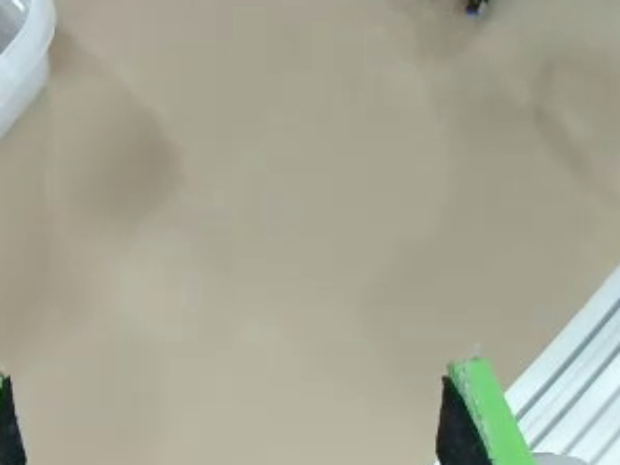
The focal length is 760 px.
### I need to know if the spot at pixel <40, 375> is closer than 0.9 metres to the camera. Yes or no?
yes

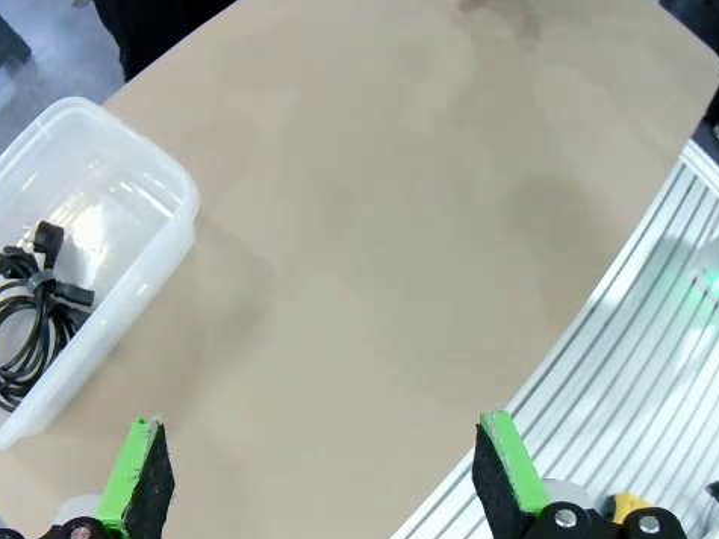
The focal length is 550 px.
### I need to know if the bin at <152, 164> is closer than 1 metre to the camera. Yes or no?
yes

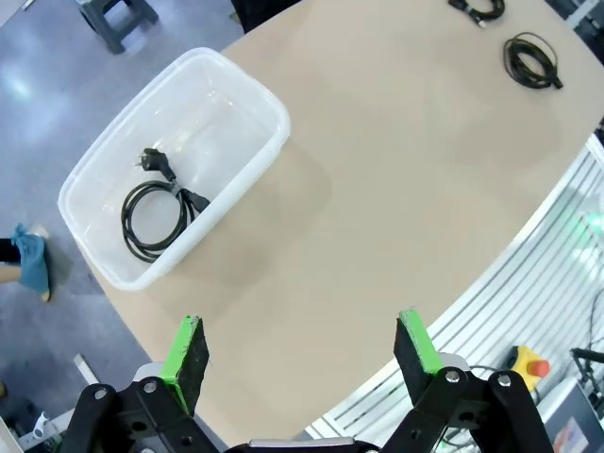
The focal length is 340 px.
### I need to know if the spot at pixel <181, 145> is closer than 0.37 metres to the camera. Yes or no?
no

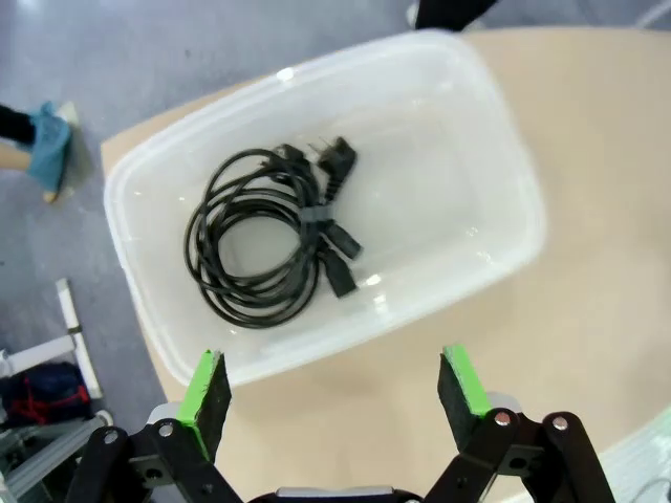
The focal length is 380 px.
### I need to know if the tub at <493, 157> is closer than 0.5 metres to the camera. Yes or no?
yes

